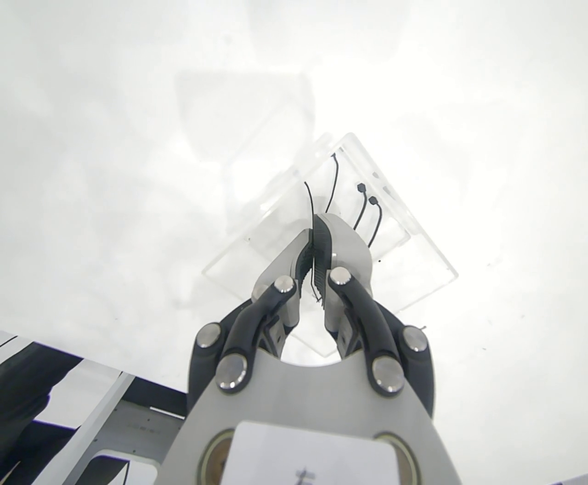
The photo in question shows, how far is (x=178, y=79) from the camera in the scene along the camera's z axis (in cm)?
10.0

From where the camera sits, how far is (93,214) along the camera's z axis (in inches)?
4.98

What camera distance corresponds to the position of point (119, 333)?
0.556 ft

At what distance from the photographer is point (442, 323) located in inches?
7.04

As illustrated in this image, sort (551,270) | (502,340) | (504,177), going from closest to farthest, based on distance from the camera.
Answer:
(504,177) < (551,270) < (502,340)

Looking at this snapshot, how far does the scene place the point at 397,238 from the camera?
0.466ft

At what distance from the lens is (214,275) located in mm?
149

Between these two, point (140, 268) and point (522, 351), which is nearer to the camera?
point (140, 268)

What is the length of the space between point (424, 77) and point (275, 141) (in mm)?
83

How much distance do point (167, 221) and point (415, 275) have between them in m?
0.178

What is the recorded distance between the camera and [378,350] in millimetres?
60

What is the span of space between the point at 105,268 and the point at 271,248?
117 mm

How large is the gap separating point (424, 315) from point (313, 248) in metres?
0.127

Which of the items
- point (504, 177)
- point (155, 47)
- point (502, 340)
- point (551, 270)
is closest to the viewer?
point (155, 47)

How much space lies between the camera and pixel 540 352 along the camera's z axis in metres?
0.202

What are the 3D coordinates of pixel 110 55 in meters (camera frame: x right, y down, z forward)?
(-0.094, -0.080, 0.095)

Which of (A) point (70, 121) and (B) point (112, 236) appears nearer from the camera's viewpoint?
(A) point (70, 121)

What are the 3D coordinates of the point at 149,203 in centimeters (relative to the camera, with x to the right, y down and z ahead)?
(-9.9, -1.4, 12.5)

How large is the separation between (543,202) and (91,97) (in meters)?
0.269

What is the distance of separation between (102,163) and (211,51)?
0.086 m

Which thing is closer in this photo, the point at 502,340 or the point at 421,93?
the point at 421,93

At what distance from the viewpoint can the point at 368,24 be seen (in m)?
0.094

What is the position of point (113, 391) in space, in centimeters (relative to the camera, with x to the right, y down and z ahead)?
(-42.3, 35.1, 43.6)
